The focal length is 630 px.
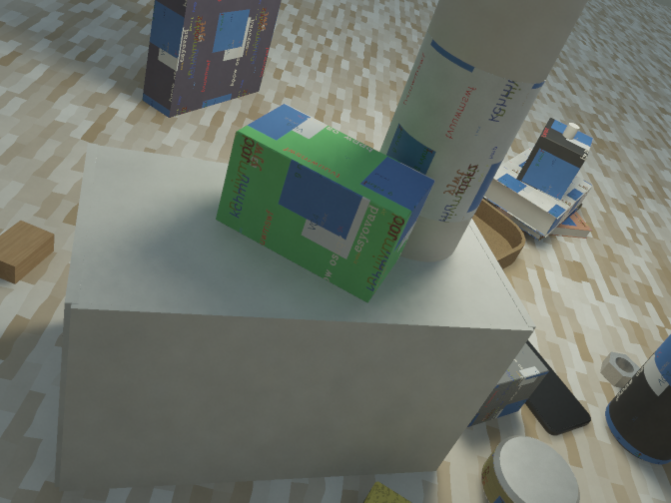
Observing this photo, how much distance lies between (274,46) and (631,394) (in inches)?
36.12

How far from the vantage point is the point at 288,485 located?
0.519 metres

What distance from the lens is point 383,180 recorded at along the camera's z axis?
0.413 meters

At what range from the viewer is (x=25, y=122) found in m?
0.800

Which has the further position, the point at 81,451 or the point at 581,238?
the point at 581,238

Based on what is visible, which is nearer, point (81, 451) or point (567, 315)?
point (81, 451)

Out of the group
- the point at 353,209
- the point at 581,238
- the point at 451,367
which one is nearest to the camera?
the point at 353,209

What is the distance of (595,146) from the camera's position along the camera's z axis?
4.467 ft

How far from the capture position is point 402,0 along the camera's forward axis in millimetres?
1799

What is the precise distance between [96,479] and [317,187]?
27.2 centimetres

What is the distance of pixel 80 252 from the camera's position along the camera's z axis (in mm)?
385

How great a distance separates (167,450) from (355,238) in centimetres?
21.2

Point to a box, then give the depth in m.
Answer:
(322, 199), 0.402 m

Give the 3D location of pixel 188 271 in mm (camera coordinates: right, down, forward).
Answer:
(-93, 13, 400)

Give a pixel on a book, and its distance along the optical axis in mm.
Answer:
(531, 199), 920 mm

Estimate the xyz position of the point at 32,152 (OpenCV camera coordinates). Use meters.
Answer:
(-0.359, -0.118, 0.758)

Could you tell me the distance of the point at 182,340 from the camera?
387mm

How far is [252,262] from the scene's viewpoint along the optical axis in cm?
42.5

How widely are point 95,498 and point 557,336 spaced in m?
0.562
